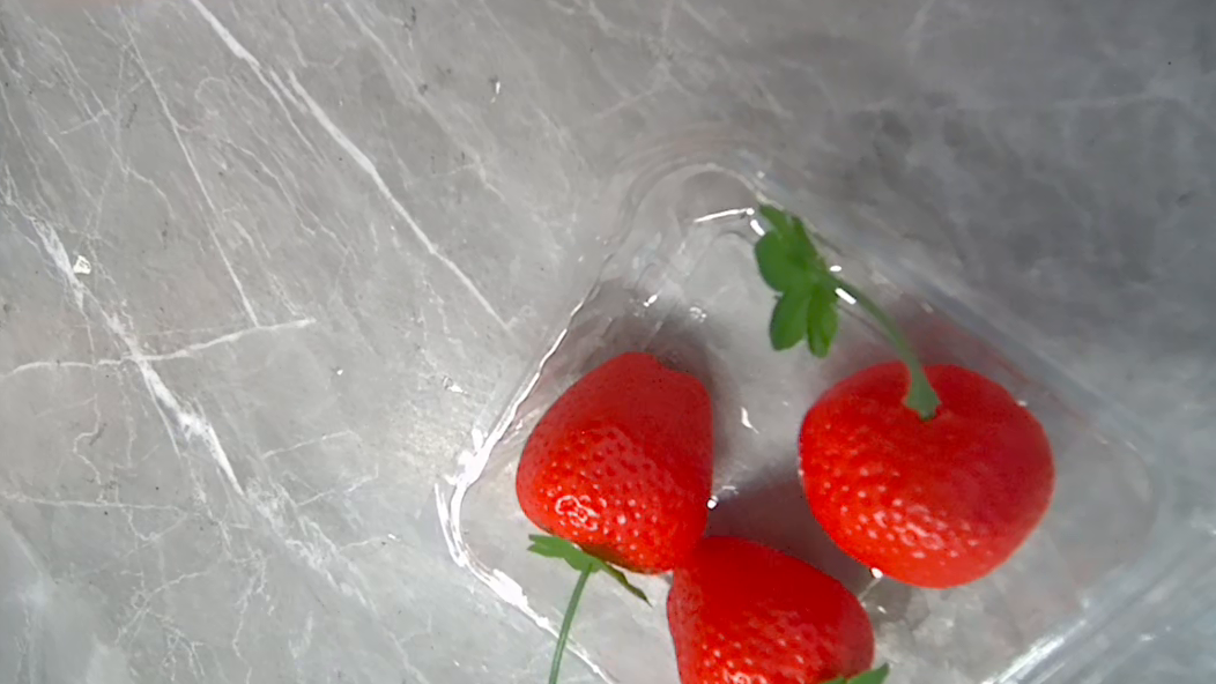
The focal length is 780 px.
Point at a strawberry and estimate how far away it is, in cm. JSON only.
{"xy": [931, 495], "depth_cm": 13.0}
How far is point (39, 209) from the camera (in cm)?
25.2
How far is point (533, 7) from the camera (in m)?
0.17
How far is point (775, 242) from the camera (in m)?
0.13
